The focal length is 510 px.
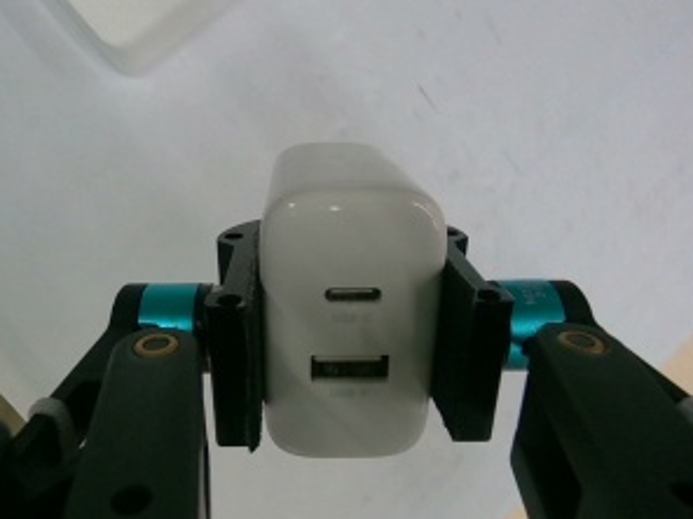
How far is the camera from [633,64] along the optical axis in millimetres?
278

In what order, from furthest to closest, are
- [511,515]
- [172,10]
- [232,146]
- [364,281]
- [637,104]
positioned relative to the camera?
[637,104]
[511,515]
[232,146]
[172,10]
[364,281]

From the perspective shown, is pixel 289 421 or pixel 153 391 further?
pixel 289 421

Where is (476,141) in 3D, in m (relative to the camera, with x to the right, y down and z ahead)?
(0.062, -0.058, 0.257)

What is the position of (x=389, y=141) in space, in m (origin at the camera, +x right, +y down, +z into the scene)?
(0.020, -0.056, 0.247)

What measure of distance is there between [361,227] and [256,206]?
0.151m

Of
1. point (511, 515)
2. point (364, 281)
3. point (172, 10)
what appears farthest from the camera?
point (511, 515)

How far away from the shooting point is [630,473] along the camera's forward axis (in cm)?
5.5

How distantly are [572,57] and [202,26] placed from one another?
184 mm

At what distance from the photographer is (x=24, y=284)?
0.681ft

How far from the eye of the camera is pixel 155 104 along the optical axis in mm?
223

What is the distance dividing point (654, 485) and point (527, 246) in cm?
21.8

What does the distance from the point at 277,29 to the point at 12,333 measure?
183 millimetres

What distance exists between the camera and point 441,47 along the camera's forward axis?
0.836 ft

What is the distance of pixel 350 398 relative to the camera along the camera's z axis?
0.320 ft

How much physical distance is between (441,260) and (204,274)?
6.09 inches

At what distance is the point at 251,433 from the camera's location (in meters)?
0.088

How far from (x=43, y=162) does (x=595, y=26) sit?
277 millimetres

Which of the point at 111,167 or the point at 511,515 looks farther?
the point at 511,515

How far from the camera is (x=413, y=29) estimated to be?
9.93 inches

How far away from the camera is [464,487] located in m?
0.250

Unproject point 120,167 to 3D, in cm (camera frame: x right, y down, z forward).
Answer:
(-10.2, -4.2, 21.9)

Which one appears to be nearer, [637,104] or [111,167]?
[111,167]
